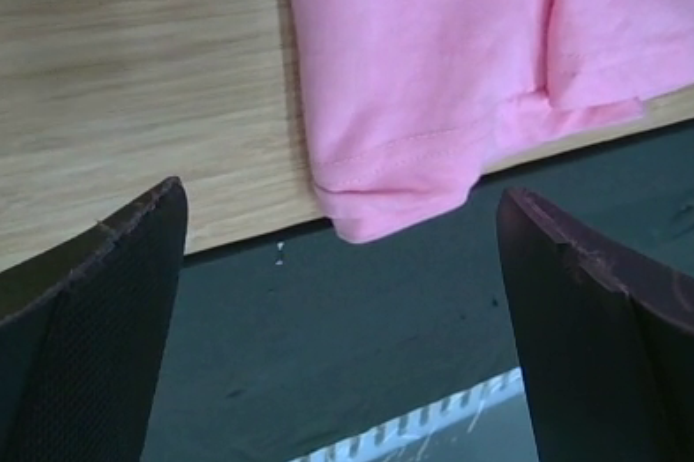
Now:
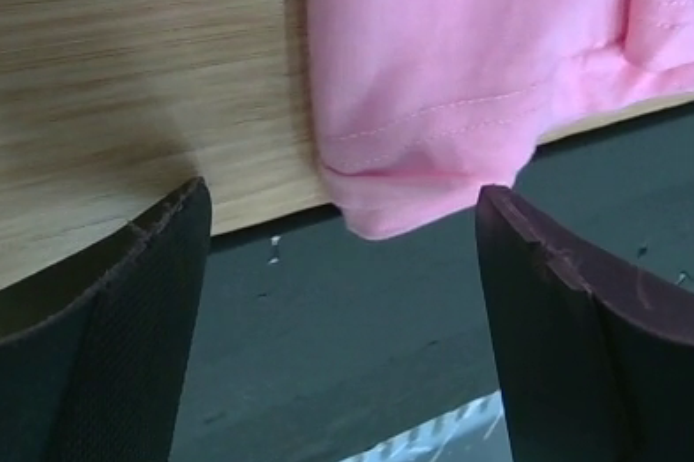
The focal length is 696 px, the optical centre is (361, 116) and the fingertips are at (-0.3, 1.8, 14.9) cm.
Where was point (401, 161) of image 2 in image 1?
[374, 182]
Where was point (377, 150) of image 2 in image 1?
[355, 173]
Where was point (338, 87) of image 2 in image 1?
[324, 126]
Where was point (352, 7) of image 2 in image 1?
[332, 69]
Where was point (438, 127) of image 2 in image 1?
[402, 156]
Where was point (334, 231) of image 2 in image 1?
[326, 240]
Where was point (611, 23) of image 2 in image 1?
[537, 74]
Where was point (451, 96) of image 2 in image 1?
[410, 131]
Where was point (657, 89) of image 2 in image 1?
[584, 124]
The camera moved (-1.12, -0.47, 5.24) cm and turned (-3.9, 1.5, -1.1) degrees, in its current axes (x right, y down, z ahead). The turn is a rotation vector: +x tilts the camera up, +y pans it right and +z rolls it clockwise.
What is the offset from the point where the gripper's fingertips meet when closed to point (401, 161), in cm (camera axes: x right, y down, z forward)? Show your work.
In image 1: (374, 182)
Lens distortion: small
With the camera's turn undone = (374, 182) rotated by (3.9, -1.5, 1.1) degrees = (355, 134)
Parallax in x = 355 − 401 = -46 px
Pixels from centre = 355 − 361 = -6 px
Depth = (focal length × move right − pixels from centre × move ahead) ÷ parallax = (696 × (-1.12) − (-6) × 5.24) ÷ (-46) = (-779.52 − (-31.44)) ÷ (-46) = -748.08 ÷ (-46) = 16.3 cm
Right of the camera = (x − centre x) × depth ÷ focal length = (401 − 361) × 16.3 ÷ 696 = 0.9 cm
Down from the camera = (y − centre y) × depth ÷ focal length = (161 − 116) × 16.3 ÷ 696 = 1.1 cm
From the fingertips = (right, down, depth) − fingertips = (0.9, 1.1, 16.3) − (-0.3, 1.8, 14.9) = (1.2, -0.7, 1.4) cm
Between the fingers? maybe
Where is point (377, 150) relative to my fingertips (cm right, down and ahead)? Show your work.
In image 1: (355, 173)
Lens distortion: small
With the camera's turn undone = (355, 173) rotated by (3.9, -1.5, 1.1) degrees = (336, 125)
Parallax in x = 336 − 377 = -41 px
Pixels from centre = 336 − 361 = -25 px
Depth = (focal length × move right − pixels from centre × move ahead) ÷ parallax = (696 × (-1.12) − (-25) × 5.24) ÷ (-41) = (-779.52 − (-131)) ÷ (-41) = -648.52 ÷ (-41) = 15.8 cm
Right of the camera = (x − centre x) × depth ÷ focal length = (377 − 361) × 15.8 ÷ 696 = 0.4 cm
Down from the camera = (y − centre y) × depth ÷ focal length = (150 − 116) × 15.8 ÷ 696 = 0.8 cm
From the fingertips = (right, down, depth) − fingertips = (0.4, 0.8, 15.8) − (-0.3, 1.8, 14.9) = (0.7, -1.0, 0.9) cm
Between the fingers? maybe
